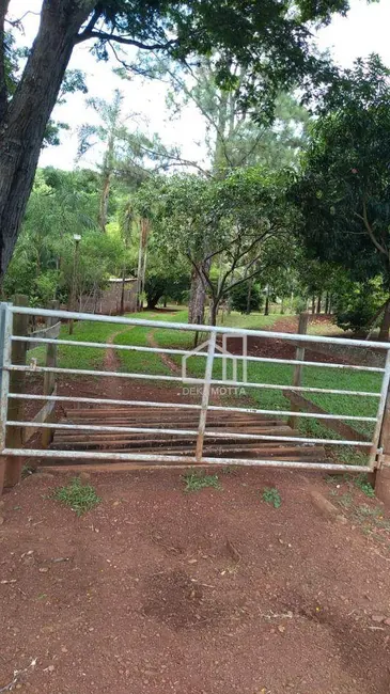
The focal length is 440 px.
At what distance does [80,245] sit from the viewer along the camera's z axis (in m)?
17.3

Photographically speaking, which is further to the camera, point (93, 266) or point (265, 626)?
point (93, 266)

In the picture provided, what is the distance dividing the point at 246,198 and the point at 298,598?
8264mm

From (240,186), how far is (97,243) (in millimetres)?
10210

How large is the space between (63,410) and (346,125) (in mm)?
6914

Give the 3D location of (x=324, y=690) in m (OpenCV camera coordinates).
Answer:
(0.54, 1.44, 1.85)

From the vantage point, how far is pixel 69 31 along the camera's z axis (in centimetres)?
466

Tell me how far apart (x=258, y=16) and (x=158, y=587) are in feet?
25.8

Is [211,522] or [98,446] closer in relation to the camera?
[211,522]

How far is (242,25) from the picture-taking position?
6734 mm

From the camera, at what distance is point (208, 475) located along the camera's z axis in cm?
361

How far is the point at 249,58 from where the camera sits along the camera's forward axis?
24.7 feet

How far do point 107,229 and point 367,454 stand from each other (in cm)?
2798

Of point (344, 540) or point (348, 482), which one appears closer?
point (344, 540)

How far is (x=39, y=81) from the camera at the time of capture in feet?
14.5

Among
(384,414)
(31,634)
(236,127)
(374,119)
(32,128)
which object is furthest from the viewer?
(236,127)

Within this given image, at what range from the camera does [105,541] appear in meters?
2.74

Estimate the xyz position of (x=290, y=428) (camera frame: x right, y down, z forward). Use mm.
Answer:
(1008, 867, 4676)

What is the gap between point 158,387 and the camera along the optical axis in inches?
307

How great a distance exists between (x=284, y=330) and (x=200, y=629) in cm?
1653

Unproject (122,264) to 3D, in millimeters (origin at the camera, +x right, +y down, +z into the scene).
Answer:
(-3851, -4389, 23375)

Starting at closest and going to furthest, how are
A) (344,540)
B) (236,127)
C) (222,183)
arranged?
(344,540)
(222,183)
(236,127)

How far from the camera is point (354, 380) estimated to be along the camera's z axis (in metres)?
9.70
